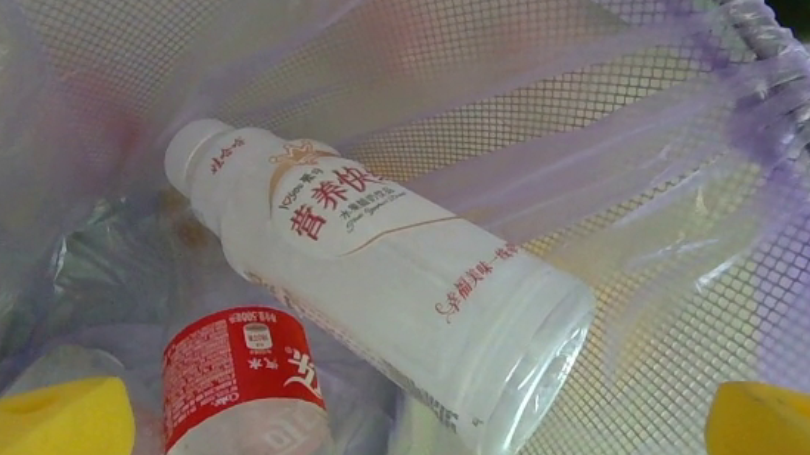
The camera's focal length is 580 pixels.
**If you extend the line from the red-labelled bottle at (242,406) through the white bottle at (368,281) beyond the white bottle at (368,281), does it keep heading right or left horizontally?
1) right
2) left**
1

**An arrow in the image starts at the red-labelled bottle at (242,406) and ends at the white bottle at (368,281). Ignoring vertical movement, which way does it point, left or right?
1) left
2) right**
2

